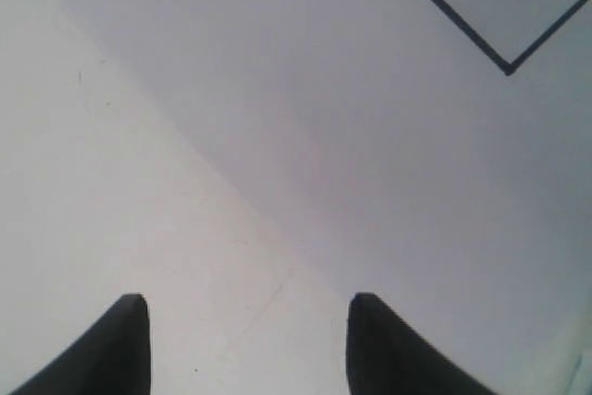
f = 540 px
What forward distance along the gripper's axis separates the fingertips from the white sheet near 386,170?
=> About 0.085 meters.
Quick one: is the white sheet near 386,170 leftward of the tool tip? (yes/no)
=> no
